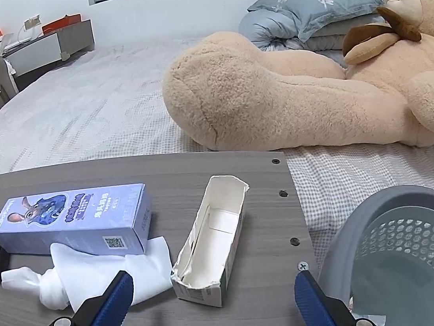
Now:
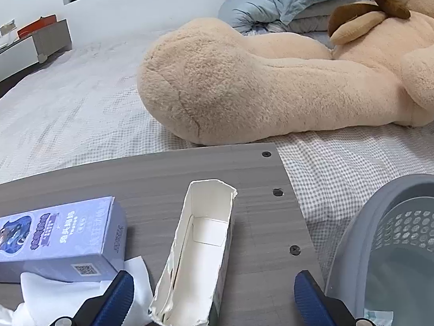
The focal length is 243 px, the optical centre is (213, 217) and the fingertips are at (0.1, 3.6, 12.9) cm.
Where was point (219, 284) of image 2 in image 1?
[229, 260]
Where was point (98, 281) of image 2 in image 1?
[122, 255]
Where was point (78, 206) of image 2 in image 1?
[112, 189]
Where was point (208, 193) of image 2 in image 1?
[224, 188]
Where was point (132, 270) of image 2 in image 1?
[153, 248]
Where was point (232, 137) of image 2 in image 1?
[246, 146]
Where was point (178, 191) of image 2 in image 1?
[196, 187]
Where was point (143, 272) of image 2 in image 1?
[164, 249]
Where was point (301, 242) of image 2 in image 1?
[300, 237]
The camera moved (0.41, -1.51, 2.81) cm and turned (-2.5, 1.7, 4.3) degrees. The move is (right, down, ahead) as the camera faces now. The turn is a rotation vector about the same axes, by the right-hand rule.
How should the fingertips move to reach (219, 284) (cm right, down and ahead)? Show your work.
Match in image 1: (229, 260)
Lens distortion: small
Corrected for the turn = (229, 260) rotated by (2.5, -1.7, -4.3) degrees = (224, 248)
Parallax in y = 248 - 284 = -36 px
Pixels from centre = 248 - 217 = 31 px
Depth = (focal length * move down - pixels from centre * move ahead) / parallax = (243 * (-1.51) - 31 * 2.81) / (-36) = (-366.93 - 87.11) / (-36) = -454.04 / (-36) = 12.6 cm
Right of the camera = (x - centre x) * depth / focal length = (219 - 213) * 12.6 / 243 = 0.3 cm
Down from the camera = (y - centre y) * depth / focal length = (284 - 217) * 12.6 / 243 = 3.5 cm
Offset = (right, down, depth) - fingertips = (0.3, 3.5, 12.6) - (0.1, 3.6, 12.9) = (0.2, -0.1, -0.3) cm
Between the fingers? yes
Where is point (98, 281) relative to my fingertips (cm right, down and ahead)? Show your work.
Match in image 1: (122, 255)
Lens distortion: too large to triangulate
Depth by eye ~ 13.6 cm
Right of the camera ~ -7.3 cm
Down from the camera ~ 4.1 cm
Offset = (right, down, depth) - fingertips = (-7.3, 4.1, 13.6) - (0.1, 3.6, 12.9) = (-7.4, 0.5, 0.7) cm
Between the fingers? no
